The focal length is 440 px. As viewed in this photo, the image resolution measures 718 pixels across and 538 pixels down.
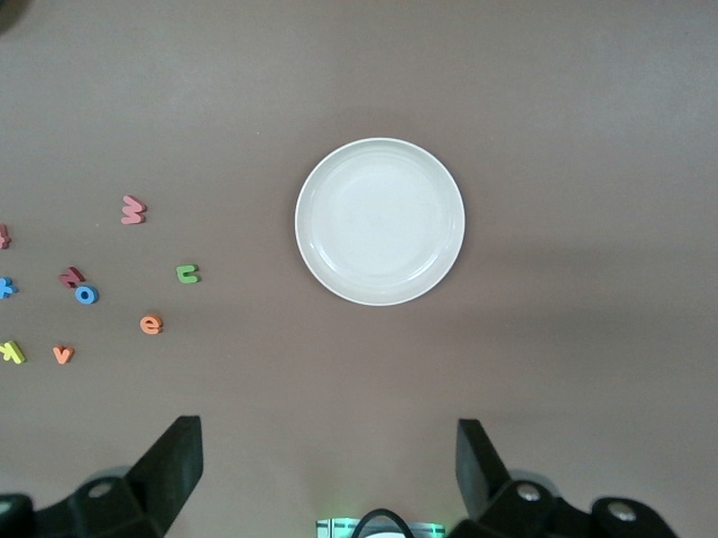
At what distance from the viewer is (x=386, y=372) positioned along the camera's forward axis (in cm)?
58.9

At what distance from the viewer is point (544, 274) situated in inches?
21.26

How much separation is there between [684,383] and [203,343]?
2.122 ft

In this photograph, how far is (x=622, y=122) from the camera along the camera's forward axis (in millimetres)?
489

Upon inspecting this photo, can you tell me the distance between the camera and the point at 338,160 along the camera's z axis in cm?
49.9

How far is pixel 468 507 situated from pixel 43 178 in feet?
2.031

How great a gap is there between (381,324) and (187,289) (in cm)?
25.9

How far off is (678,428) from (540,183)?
1.306 feet

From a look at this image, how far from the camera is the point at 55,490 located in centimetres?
67.2

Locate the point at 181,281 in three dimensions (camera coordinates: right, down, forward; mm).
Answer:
(-236, 15, 566)

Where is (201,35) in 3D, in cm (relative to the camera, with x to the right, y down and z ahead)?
(-18.0, -26.5, 48.3)

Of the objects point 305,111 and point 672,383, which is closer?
point 305,111

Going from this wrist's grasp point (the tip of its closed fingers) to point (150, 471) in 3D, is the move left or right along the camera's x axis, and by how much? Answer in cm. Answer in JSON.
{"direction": "left", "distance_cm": 4.5}

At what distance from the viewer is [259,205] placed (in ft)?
1.750

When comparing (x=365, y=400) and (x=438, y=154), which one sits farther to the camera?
(x=365, y=400)

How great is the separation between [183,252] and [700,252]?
64.3 cm

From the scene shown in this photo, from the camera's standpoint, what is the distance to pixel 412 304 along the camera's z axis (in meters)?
0.559

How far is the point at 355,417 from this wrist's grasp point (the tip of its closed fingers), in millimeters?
470

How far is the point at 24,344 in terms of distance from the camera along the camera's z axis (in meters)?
0.603

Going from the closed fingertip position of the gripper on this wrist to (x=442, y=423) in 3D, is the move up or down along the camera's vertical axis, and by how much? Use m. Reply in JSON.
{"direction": "down", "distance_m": 0.154}

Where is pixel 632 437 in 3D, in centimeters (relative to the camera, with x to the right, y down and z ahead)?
(37.5, 23.2, 59.7)

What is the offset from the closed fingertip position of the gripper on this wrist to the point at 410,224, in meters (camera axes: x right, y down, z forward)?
(0.069, -0.116, 0.363)

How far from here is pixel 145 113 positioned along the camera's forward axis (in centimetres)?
50.9

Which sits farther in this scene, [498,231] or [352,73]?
[498,231]

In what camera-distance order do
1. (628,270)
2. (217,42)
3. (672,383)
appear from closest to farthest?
1. (217,42)
2. (628,270)
3. (672,383)

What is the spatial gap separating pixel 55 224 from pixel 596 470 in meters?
0.808

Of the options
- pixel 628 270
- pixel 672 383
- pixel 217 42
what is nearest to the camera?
pixel 217 42
